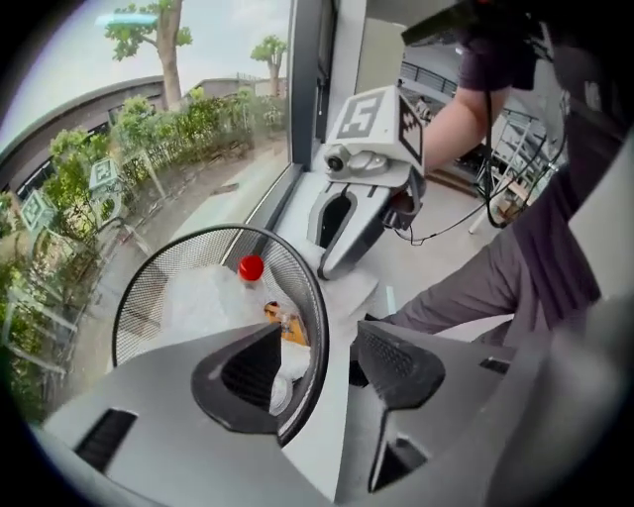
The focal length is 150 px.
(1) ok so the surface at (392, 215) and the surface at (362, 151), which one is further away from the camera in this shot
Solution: the surface at (392, 215)
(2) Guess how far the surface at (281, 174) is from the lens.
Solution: about 0.702 meters
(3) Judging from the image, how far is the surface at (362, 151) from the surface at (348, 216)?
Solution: about 0.061 meters
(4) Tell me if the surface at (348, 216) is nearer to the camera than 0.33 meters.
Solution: yes
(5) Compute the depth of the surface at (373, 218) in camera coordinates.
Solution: about 0.122 meters
